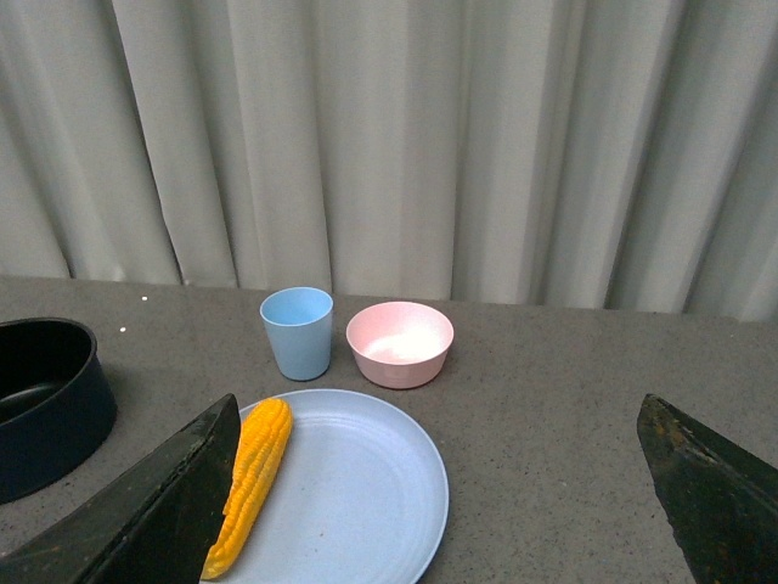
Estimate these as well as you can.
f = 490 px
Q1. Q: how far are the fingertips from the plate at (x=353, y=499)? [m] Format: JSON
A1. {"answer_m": 0.335}

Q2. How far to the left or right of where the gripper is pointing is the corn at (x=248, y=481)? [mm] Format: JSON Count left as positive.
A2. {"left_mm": 116}

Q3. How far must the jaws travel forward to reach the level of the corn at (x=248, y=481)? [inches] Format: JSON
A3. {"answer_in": 6.8}

